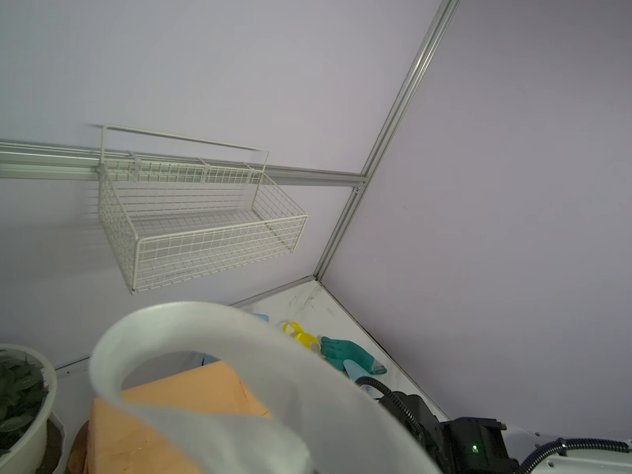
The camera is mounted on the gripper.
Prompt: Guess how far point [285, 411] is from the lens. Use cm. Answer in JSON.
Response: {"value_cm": 22.7}

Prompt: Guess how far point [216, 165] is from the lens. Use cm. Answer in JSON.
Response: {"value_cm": 47.2}

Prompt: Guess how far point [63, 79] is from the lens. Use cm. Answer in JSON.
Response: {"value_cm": 29.4}

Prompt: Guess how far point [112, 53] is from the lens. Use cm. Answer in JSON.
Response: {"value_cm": 30.8}

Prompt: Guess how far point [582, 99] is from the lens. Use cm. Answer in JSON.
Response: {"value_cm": 54.4}

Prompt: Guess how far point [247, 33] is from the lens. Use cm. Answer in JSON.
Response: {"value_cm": 39.4}

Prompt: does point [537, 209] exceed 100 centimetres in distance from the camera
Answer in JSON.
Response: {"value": false}

